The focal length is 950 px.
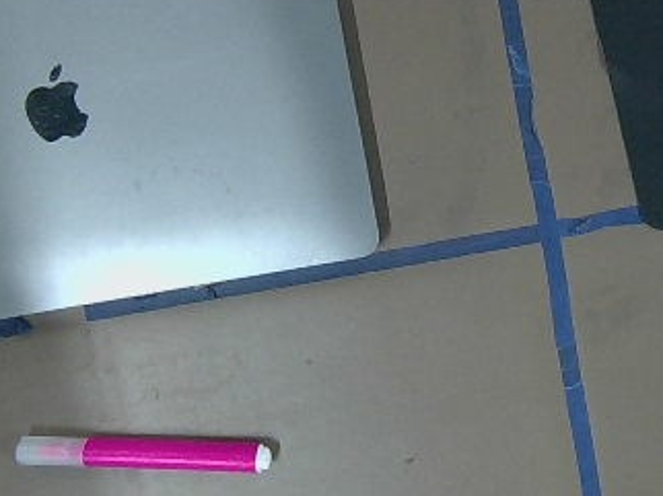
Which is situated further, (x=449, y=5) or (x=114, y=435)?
(x=114, y=435)

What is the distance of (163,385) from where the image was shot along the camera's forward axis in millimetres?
530

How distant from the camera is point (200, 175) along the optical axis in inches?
20.10

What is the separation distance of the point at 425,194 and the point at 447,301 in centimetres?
5.8

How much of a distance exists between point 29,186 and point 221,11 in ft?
0.45

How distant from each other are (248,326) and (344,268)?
0.06m

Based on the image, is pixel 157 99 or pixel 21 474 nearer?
pixel 157 99

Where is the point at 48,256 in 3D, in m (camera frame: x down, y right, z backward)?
(0.004, -0.147, -0.527)

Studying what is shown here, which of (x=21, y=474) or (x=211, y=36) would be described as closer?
(x=211, y=36)

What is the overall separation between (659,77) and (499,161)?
0.309 ft

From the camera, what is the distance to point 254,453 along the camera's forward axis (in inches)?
20.41

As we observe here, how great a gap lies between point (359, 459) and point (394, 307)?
0.281ft

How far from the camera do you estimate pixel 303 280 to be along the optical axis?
51.2cm

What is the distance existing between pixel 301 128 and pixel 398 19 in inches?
2.97

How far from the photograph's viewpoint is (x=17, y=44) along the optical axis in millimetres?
517

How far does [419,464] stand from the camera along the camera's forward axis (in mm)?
514

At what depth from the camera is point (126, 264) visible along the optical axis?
0.52 metres

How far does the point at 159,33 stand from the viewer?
506 millimetres

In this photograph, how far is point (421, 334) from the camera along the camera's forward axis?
50.7 cm

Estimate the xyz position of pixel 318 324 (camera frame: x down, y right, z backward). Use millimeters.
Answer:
(41, -7, -514)

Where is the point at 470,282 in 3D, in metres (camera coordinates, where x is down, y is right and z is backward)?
(0.019, 0.073, -0.500)
